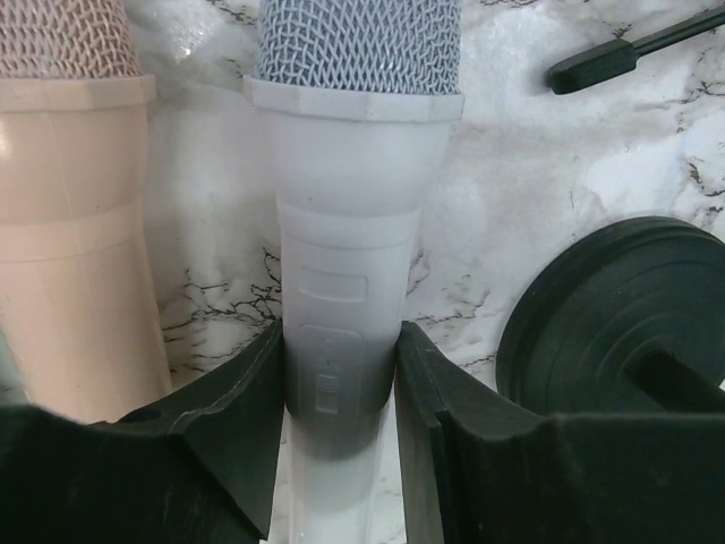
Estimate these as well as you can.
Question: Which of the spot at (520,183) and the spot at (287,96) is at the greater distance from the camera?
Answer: the spot at (520,183)

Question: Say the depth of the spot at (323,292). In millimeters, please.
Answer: about 107 mm

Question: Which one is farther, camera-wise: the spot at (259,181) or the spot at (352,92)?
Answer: the spot at (259,181)

